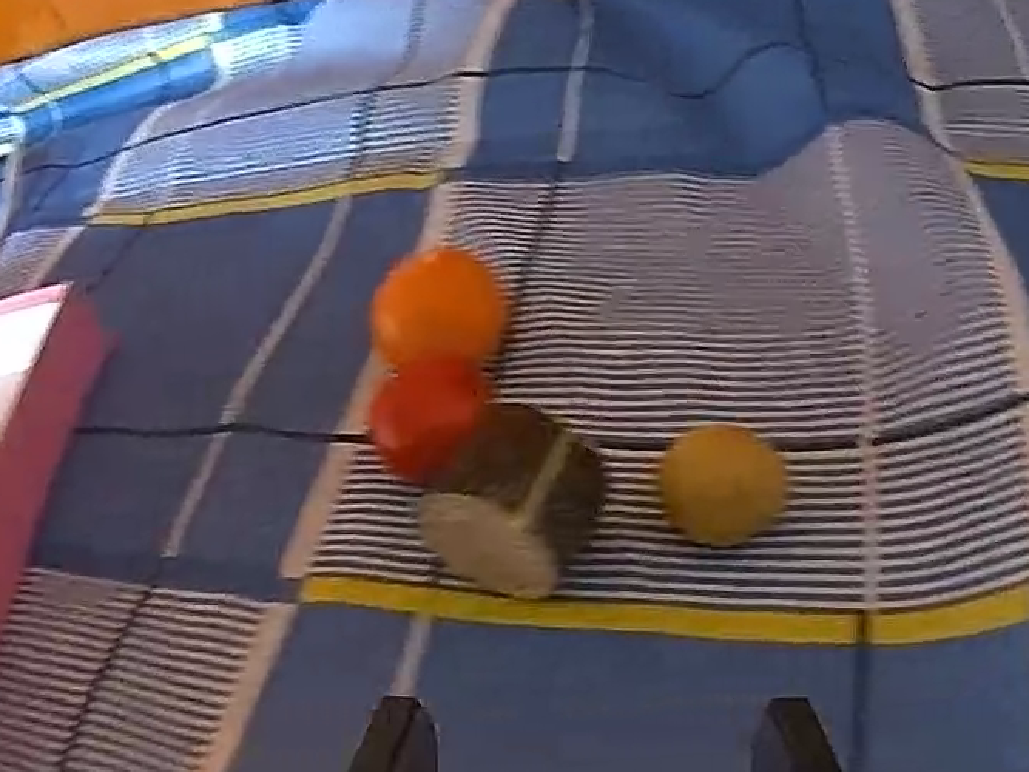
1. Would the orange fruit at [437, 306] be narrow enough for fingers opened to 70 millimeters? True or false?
True
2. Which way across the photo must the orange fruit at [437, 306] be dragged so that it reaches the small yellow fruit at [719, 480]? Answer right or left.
right
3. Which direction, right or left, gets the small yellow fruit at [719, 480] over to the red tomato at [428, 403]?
left
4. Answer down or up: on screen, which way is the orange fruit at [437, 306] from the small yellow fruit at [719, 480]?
up
